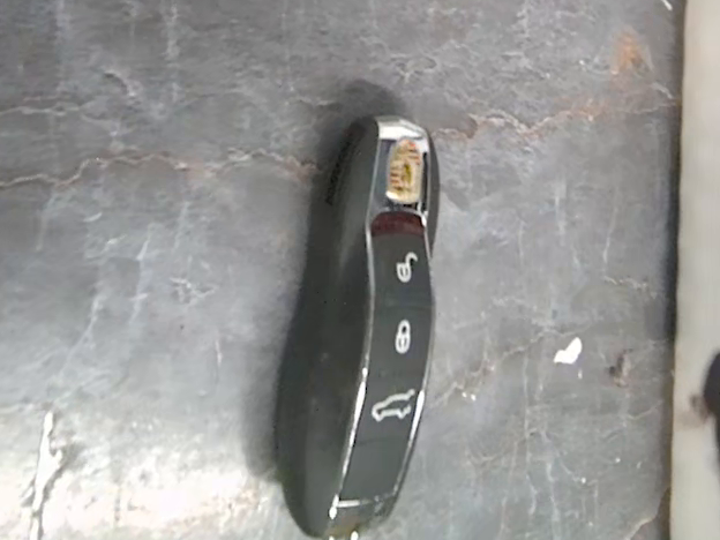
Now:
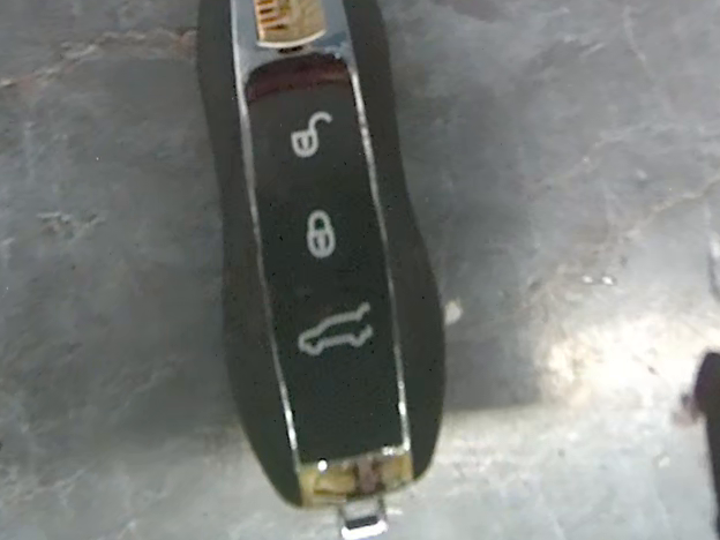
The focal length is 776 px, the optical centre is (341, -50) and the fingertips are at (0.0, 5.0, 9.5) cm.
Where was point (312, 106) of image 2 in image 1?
[407, 247]
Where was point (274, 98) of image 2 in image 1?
[385, 235]
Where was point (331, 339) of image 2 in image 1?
[389, 411]
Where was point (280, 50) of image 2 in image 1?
[397, 204]
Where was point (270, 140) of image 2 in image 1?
[385, 264]
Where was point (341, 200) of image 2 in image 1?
[418, 316]
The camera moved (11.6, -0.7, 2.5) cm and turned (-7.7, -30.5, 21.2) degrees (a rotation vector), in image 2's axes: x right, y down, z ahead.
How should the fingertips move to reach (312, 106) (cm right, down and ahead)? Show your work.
In image 1: (407, 247)
Lens distortion: small
Without the rotation = (407, 247) rotated by (7.7, 30.5, -21.2) degrees = (986, 52)
Shift in x = 986 - 312 = 674 px
Pixels from centre = 986 - 341 = 645 px
Depth = (focal length × move right - pixels from centre × move ahead) / shift = (776 × 11.6 - 645 × 2.5) / 674 = (9001.6 - 1612.5) / 674 = 7389.1 / 674 = 11.0 cm
Right of the camera = (x - centre x) × depth / focal length = (312 - 341) × 11.0 / 776 = -0.4 cm
Down from the camera = (y - centre y) × depth / focal length = (106 - (-50)) × 11.0 / 776 = 2.2 cm
Offset = (right, down, depth) - fingertips = (-0.4, 2.2, 11.0) - (0.0, 5.0, 9.5) = (-0.4, -2.8, 1.5) cm
Would closing now pinch that exact spot? no
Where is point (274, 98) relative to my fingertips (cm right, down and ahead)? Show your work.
In image 1: (385, 235)
Lens distortion: small
Without the rotation = (385, 235) rotated by (7.7, 30.5, -21.2) degrees = (948, 45)
Shift in x = 948 - 274 = 674 px
Pixels from centre = 948 - 341 = 607 px
Depth = (focal length × move right - pixels from centre × move ahead) / shift = (776 × 11.6 - 607 × 2.5) / 674 = (9001.6 - 1517.5) / 674 = 7484.1 / 674 = 11.1 cm
Right of the camera = (x - centre x) × depth / focal length = (274 - 341) × 11.1 / 776 = -1.0 cm
Down from the camera = (y - centre y) × depth / focal length = (98 - (-50)) × 11.1 / 776 = 2.1 cm
Offset = (right, down, depth) - fingertips = (-1.0, 2.1, 11.1) - (0.0, 5.0, 9.5) = (-1.0, -2.9, 1.6) cm
Would closing now pinch that exact spot? no
